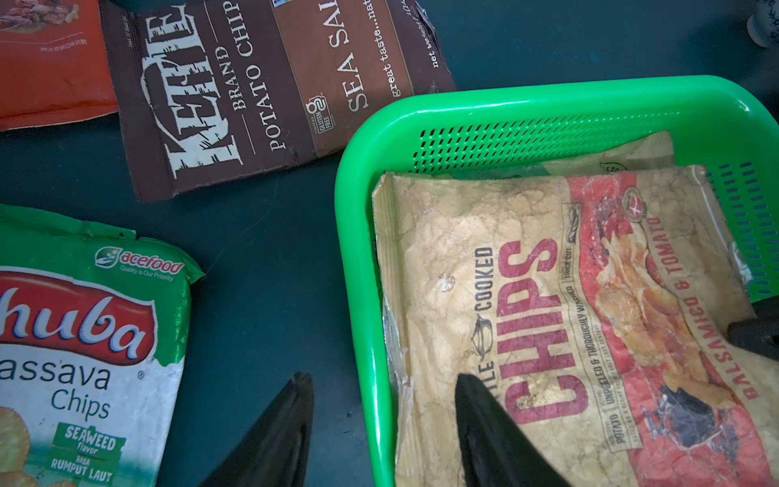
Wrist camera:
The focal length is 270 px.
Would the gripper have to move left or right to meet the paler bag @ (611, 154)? Right, that's it.
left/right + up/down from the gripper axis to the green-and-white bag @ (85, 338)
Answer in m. Move the gripper 0.217 m to the left and 0.062 m down.
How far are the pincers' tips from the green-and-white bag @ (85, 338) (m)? That's about 0.240 m.
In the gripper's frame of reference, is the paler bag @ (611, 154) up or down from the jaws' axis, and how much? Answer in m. The up/down move of the end effector in its own frame that lines it up with the paler bag @ (611, 154) is 0.036 m up.
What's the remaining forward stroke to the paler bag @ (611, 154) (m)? That'd be 0.206 m.
